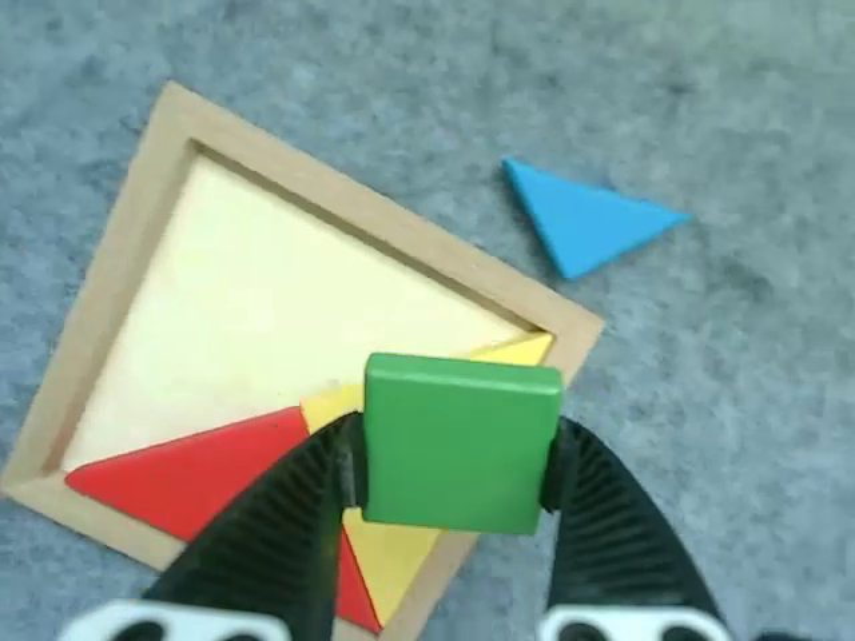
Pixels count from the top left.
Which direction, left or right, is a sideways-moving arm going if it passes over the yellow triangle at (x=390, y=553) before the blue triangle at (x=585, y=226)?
Right.
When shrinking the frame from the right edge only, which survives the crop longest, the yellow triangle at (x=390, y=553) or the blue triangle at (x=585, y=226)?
The yellow triangle.
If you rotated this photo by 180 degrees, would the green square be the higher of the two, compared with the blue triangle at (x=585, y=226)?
Yes.
